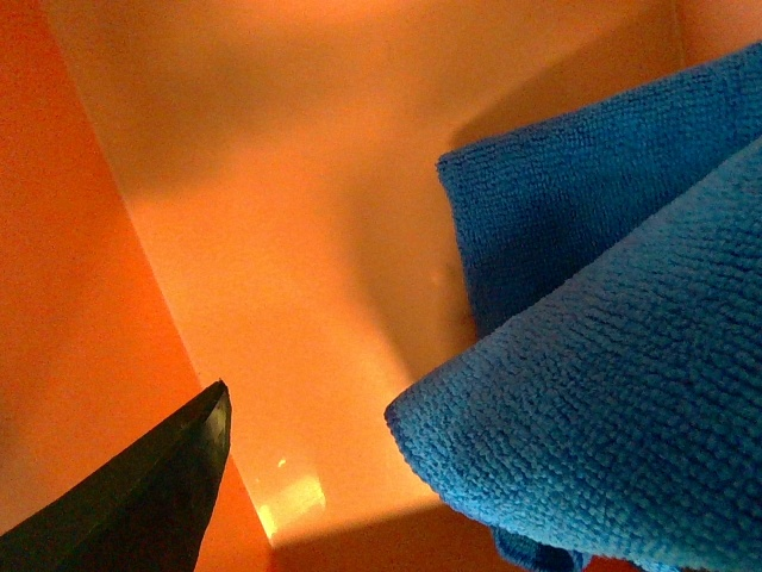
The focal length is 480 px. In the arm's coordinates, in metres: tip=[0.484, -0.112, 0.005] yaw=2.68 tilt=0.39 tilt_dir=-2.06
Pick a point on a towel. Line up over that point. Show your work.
Towel: pixel (618, 358)
Going straight down, the gripper lands at: (398, 316)
Offset right in the picture: about 0.036 m
Offset up in the picture: about 0.012 m, ignoring height (the point only appears below the landing spot because of the viewpoint)
Picture right, in the arm's axes = (cos(yaw), sin(yaw)) = (cos(2.68), sin(2.68)) = (-0.895, 0.445)
Picture up, in the arm's axes = (-sin(yaw), cos(yaw)) = (-0.445, -0.895)
Move = offset right * picture right + offset up * picture up = 0.036 * (-0.895, 0.445) + 0.012 * (-0.445, -0.895) = (-0.038, 0.005) m
New position = tip + move = (0.484, -0.112) + (-0.038, 0.005) = (0.446, -0.107) m
Distance to move = sqrt((-0.038)^2 + 0.005^2) = 0.038 m
Lined up to begin with (within 0.02 m)? 0.038 >= 0.02, so no
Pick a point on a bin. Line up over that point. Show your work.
Bin: pixel (299, 238)
Going straight down, the gripper lands at: (398, 316)
Offset right in the picture: about -0.040 m
Offset up in the picture: about 0.030 m
Picture right, in the arm's axes = (cos(yaw), sin(yaw)) = (cos(2.68), sin(2.68)) = (-0.895, 0.445)
Picture up, in the arm's axes = (-sin(yaw), cos(yaw)) = (-0.445, -0.895)
Move = offset right * picture right + offset up * picture up = -0.040 * (-0.895, 0.445) + 0.030 * (-0.445, -0.895) = (0.022, -0.045) m
New position = tip + move = (0.484, -0.112) + (0.022, -0.045) = (0.506, -0.157) m
Distance to move = sqrt(0.022^2 + (-0.045)^2) = 0.050 m
Lined up to begin with (within 0.02 m)? 0.050 >= 0.02, so no
